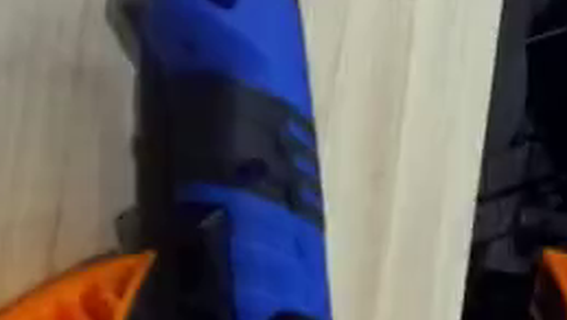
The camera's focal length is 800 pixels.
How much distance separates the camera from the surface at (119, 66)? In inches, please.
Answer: About 7.0 in.
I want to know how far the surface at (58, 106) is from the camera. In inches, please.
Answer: About 6.6 in.
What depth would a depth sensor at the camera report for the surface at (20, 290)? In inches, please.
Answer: About 6.5 in.
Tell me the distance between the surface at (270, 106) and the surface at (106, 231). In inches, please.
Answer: About 1.9 in.
